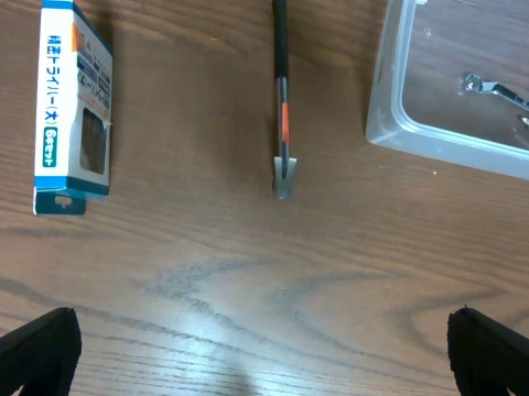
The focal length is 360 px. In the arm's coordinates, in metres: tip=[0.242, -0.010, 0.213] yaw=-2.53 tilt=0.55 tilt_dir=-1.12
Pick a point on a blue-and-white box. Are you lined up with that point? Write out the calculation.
Blue-and-white box: at (75, 56)
Going straight down, the gripper lands at: (252, 258)
Error right in the image ≈ -0.126 m
Error up in the image ≈ 0.142 m
Image right, in the arm's axes = (cos(yaw), sin(yaw)) = (cos(-2.53), sin(-2.53)) = (-0.819, -0.574)
Image up, in the arm's axes = (-sin(yaw), cos(yaw)) = (0.574, -0.819)
Move = error right · image right + error up · image up = -0.126 · (-0.819, -0.574) + 0.142 · (0.574, -0.819) = (0.185, -0.044) m
Target = tip + move = (0.242, -0.010) + (0.185, -0.044) = (0.427, -0.054) m
Distance to move = √(0.185² + (-0.044)²) = 0.190 m
Lined up (within 0.02 m)? 0.190 ≥ 0.02, so no
